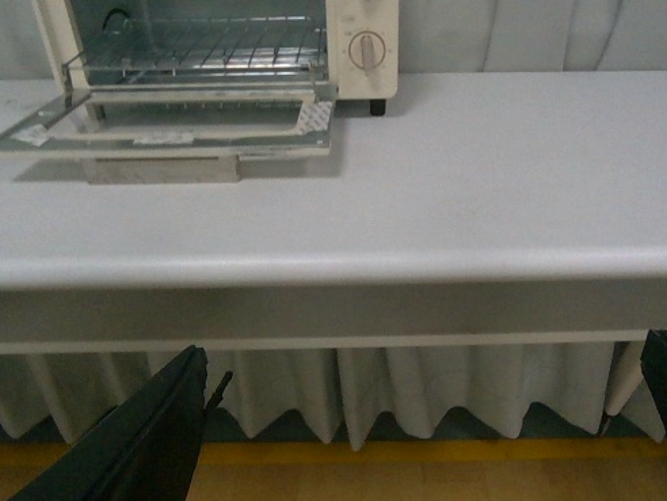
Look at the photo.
Taking depth into account, what's the distance between the spot at pixel (x=302, y=37) and the spot at pixel (x=270, y=489)?

~74.9 cm

The spot at pixel (x=540, y=204) to the spot at pixel (x=472, y=429), how far?

~67.4 cm

Is it the case that the spot at pixel (x=270, y=489) is closer to the camera than the spot at pixel (x=231, y=283)?

no

Checking: how far is the spot at pixel (x=362, y=441) from the spot at pixel (x=231, y=283)?

~66.6 cm

From this vantage point, how far off is the spot at pixel (x=362, y=441)?

~97.7 cm

